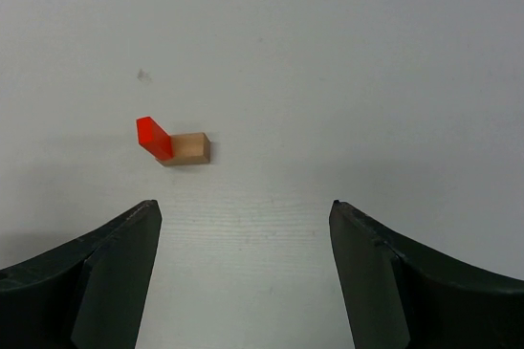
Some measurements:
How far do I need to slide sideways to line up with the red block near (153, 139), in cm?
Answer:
It comes to 7.7 cm left.
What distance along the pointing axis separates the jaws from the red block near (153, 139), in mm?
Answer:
Still 141 mm.
